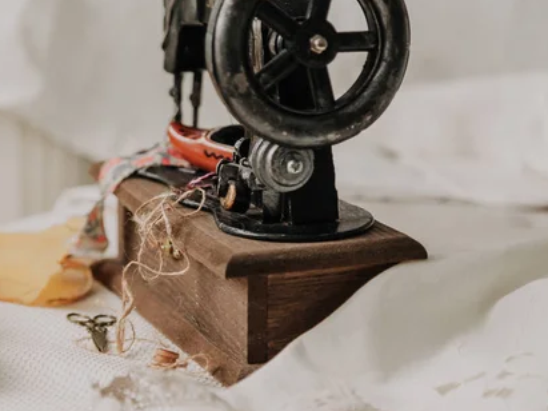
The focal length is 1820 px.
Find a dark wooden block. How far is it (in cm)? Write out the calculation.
Pixel: (246, 283)
Endpoints: (104, 283), (424, 256)
Size in pixels = √((424 - 104)² + (283 - 256)²) = 321 px
Actual size ≈ 11.1 cm
Distance = focal length × actual size / size in pixels = 1820 × 11.1 / 321 = 62.9 cm
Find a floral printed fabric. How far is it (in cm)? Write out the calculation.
Pixel: (111, 184)
Endpoints: (74, 254), (162, 143)
Size in pixels = √((162 - 74)² + (254 - 143)²) = 142 px
Actual size ≈ 5.6 cm
Distance = focal length × actual size / size in pixels = 1820 × 5.6 / 142 = 71.8 cm
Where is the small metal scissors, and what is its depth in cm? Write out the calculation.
Pixel: (95, 327)
Endpoints: (72, 312), (108, 343)
Size in pixels = √((108 - 72)² + (343 - 312)²) = 48 px
Actual size ≈ 1.8 cm
Distance = focal length × actual size / size in pixels = 1820 × 1.8 / 48 = 68.2 cm
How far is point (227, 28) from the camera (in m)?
0.593
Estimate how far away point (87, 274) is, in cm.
74.1
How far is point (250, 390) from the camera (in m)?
0.594
